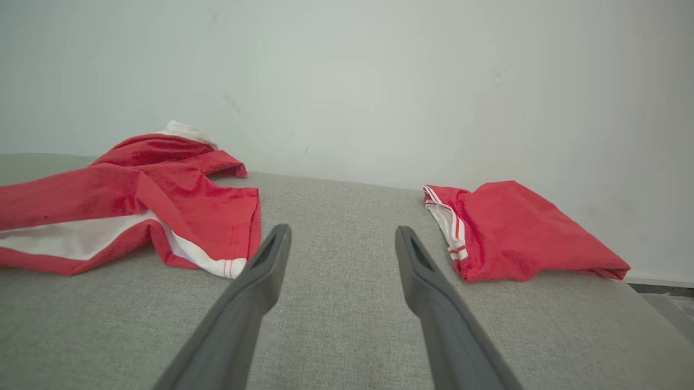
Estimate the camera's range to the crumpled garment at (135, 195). Close to 24.2 cm.
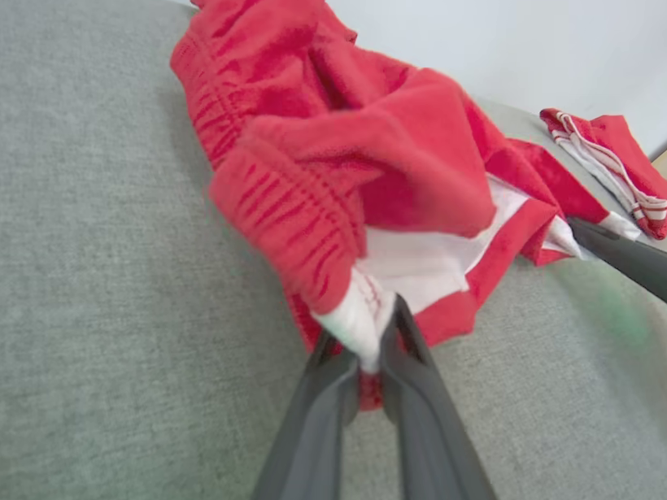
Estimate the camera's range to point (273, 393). Close to 11.8 cm.
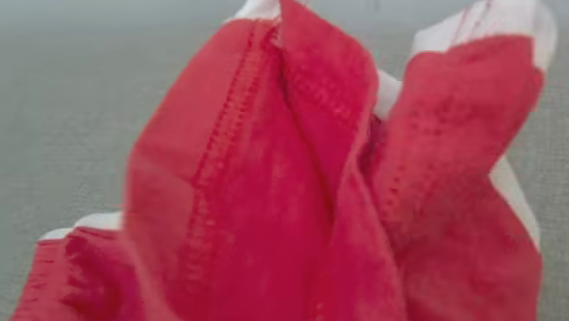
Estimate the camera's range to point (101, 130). Close to 32.4 cm.
